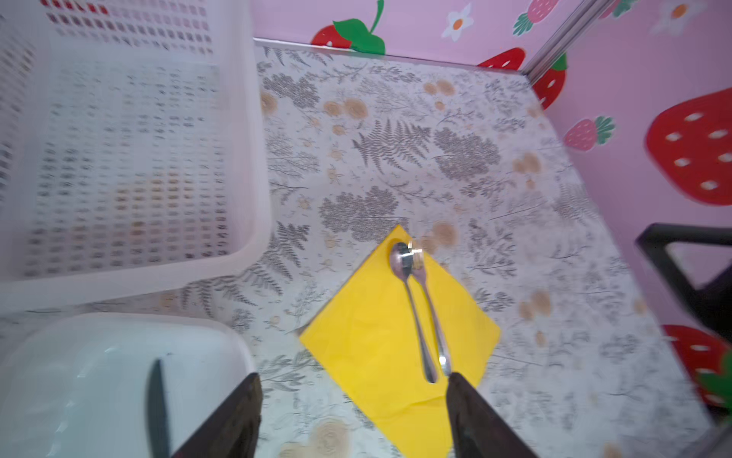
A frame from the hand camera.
Measure how far the spot at pixel column 229, row 155 and the spot at pixel column 607, row 47 are from each other. (Unit: inches) Answer in a sentence.
Answer: It comes to 29.4 inches.
Measure how far the spot at pixel column 249, row 112 and the spot at pixel column 394, row 280 are from each other. (Unit: inches) Answer in a sentence.
Answer: It comes to 9.5 inches.
Measure how far the spot at pixel column 320, row 340 and the spot at pixel column 443, row 102 are from each other. (Unit: inches) Answer in a sentence.
Answer: It comes to 18.1 inches.
At what distance from the camera does the spot at pixel column 320, row 340 appear in inches? Answer in a sentence.
Answer: That's 11.1 inches.
In this picture, how far from the camera is the spot at pixel column 249, row 112 in inches? Answer in a sentence.
Answer: It's about 9.4 inches away.
